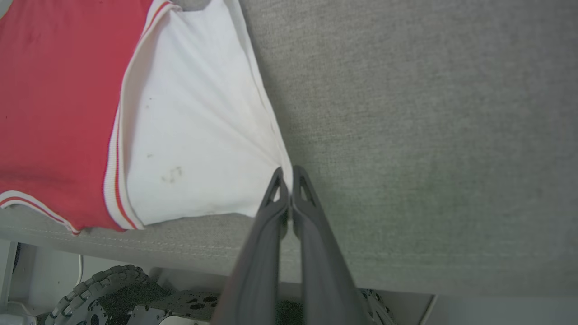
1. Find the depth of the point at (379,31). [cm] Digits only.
11.6
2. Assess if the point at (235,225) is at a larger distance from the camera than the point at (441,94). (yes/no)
Yes.
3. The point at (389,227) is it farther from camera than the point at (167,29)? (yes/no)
No.
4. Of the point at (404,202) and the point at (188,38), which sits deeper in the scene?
point at (188,38)
